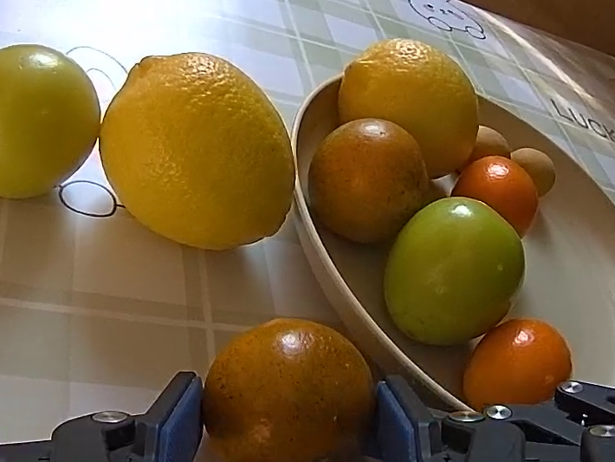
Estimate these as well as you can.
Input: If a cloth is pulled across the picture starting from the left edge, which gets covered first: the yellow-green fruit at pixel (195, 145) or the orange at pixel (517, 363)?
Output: the yellow-green fruit
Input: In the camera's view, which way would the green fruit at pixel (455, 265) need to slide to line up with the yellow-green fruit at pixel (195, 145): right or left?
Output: left
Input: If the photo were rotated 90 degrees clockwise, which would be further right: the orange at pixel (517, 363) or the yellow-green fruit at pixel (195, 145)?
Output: the yellow-green fruit
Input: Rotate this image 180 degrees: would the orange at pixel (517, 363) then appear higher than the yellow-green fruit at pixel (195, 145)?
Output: yes
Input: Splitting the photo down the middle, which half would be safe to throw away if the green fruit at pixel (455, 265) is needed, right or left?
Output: left
